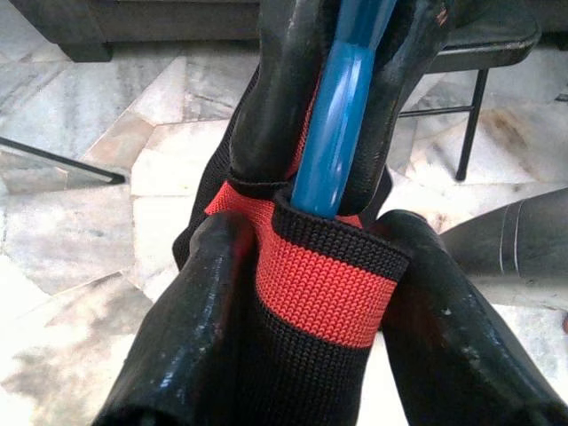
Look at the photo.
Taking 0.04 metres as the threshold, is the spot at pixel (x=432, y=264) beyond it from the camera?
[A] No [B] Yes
B

